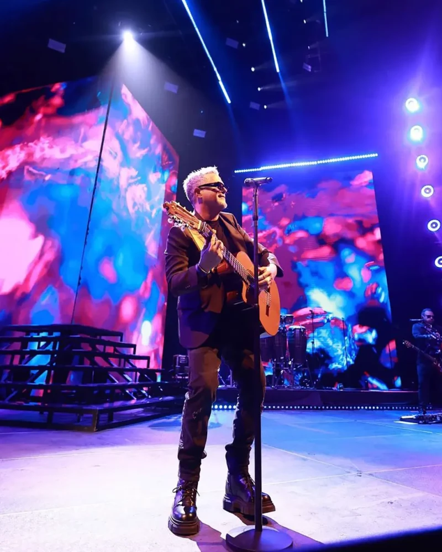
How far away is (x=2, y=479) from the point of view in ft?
6.73

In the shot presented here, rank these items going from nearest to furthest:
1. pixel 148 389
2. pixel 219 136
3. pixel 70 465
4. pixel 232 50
pixel 70 465
pixel 148 389
pixel 232 50
pixel 219 136

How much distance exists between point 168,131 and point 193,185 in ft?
28.4

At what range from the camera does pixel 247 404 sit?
6.14 ft

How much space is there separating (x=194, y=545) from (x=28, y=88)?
31.1 ft

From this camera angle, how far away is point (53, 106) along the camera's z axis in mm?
7523

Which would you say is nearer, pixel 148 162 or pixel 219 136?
pixel 148 162

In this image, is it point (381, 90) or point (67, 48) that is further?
point (381, 90)

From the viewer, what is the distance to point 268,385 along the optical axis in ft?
27.8

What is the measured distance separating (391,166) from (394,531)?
10237 millimetres

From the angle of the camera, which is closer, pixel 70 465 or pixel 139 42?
pixel 70 465

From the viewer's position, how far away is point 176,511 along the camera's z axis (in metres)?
1.52

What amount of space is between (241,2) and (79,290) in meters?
6.51

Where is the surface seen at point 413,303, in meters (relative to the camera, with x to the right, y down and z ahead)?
(4.93, 0.71, 8.79)

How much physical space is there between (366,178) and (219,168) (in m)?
4.44

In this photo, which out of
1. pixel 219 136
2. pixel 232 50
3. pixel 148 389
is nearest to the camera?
pixel 148 389

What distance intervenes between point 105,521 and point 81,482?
2.18ft

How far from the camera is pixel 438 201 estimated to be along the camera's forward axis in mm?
9008

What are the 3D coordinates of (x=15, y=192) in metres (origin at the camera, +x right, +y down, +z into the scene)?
(-4.23, -1.72, 7.07)

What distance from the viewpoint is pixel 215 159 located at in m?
10.8

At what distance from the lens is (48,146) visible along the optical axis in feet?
23.6

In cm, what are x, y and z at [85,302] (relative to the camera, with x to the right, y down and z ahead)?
(-250, 49, 634)

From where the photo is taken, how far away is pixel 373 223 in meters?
9.73
